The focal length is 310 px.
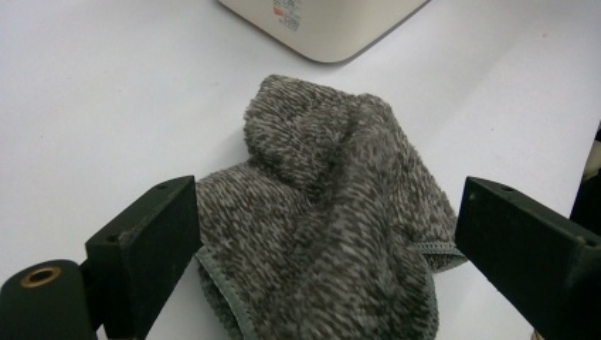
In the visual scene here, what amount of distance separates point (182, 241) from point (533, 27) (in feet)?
1.292

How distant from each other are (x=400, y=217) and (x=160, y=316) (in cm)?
13.0

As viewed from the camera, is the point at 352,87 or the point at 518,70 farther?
the point at 518,70

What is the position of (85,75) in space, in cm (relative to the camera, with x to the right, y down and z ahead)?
(-16.8, -7.4, 23.8)

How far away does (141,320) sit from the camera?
0.065 meters

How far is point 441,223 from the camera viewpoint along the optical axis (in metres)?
0.147

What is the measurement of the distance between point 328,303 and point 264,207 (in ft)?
0.211

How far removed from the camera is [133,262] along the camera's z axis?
0.063 m

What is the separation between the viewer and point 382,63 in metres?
0.269

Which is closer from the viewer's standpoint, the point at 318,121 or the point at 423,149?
the point at 318,121

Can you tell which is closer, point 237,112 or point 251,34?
point 237,112

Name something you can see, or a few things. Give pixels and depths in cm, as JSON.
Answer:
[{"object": "cloth", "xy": [333, 218], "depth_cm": 10.5}]

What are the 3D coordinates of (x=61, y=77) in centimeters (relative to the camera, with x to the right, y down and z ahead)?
(-18.5, -7.2, 23.6)

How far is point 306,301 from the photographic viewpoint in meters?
0.092

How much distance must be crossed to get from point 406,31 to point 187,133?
0.741 feet

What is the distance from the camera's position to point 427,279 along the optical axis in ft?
0.363

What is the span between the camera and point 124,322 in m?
0.063

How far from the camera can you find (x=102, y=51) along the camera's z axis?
254 mm
